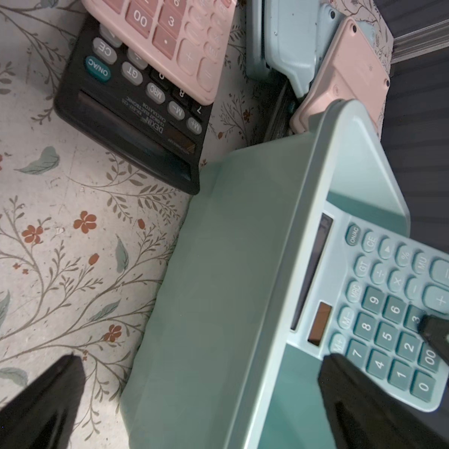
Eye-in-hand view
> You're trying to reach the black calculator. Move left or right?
left
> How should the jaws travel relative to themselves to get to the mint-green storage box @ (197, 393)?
left 0.000 m, down 0.066 m, forward 0.030 m
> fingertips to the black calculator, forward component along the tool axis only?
about 0.135 m
